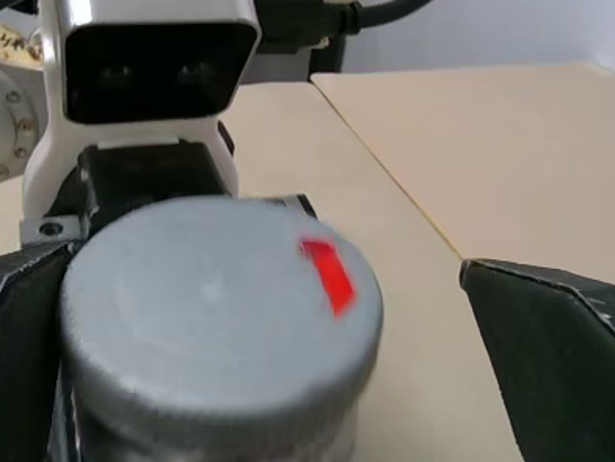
**Width of the lid please. In millimetres, please. No need to be exact. Answer in a sentence.**
The width across the lid works out to 44 millimeters.

**Estimate the camera's range to the lid. In millimetres, please. No need to be exact. Answer in a sentence.**
The distance from the camera to the lid is 85 millimeters.

